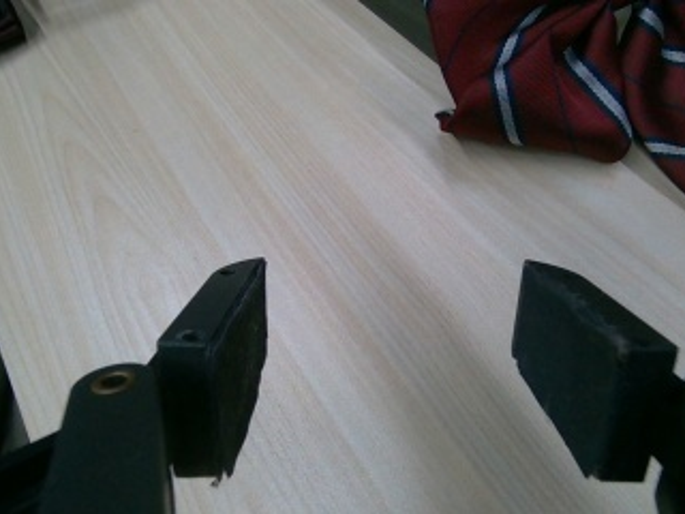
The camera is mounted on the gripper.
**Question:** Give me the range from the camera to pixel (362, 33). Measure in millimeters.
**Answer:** approx. 220 millimeters

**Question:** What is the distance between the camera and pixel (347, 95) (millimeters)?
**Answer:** approx. 210 millimeters

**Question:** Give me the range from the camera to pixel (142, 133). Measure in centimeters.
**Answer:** approx. 23.0 centimeters

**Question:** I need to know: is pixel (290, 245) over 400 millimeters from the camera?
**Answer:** no

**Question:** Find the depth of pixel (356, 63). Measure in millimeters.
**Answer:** approx. 215 millimeters

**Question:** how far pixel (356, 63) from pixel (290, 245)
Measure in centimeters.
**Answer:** approx. 9.2 centimeters

